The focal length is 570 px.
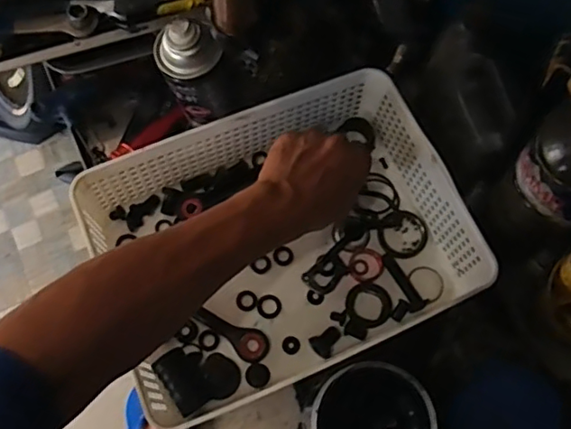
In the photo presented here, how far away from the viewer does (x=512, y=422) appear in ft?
1.784

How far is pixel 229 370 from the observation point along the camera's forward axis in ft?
1.781

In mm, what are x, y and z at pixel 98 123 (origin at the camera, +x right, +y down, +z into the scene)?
(-215, -104, 662)

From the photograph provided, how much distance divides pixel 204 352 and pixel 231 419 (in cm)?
7.5

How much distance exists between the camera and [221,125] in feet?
1.820

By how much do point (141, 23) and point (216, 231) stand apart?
0.970 ft

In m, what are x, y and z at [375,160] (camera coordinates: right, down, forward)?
(0.099, -0.059, 0.632)

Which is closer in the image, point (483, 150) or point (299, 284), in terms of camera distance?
point (483, 150)

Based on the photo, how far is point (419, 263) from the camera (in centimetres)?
59.5

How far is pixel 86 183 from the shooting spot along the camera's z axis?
52.7 cm

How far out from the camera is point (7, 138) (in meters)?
1.577

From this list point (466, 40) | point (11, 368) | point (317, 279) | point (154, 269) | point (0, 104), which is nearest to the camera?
point (11, 368)

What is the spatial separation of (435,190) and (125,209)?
31.2 centimetres

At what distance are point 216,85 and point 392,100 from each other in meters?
0.177

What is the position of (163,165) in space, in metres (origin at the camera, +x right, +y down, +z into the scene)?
(-0.121, -0.048, 0.571)

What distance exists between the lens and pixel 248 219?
44.4 cm

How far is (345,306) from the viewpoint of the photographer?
56.0 centimetres

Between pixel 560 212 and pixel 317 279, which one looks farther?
pixel 317 279

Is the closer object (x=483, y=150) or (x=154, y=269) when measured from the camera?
(x=154, y=269)

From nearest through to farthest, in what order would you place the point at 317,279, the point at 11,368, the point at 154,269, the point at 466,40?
the point at 11,368 → the point at 154,269 → the point at 466,40 → the point at 317,279

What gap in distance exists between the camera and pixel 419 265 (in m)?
0.595

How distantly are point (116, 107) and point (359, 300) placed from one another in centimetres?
35.1

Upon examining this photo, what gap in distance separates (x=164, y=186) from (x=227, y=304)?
14.2 centimetres
